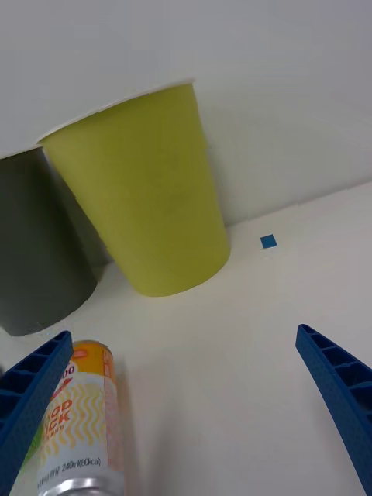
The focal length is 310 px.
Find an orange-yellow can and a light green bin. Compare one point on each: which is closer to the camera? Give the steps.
Orange-yellow can: pixel (82, 422), depth ~ 19.3 cm
Light green bin: pixel (147, 194), depth ~ 33.6 cm
Depths: 19.3 < 33.6
Closer to the camera: orange-yellow can
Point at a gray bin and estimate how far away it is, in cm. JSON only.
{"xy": [35, 244], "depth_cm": 40.3}
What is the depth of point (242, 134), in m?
0.48
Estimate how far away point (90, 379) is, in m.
0.23
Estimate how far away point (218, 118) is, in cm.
46.7
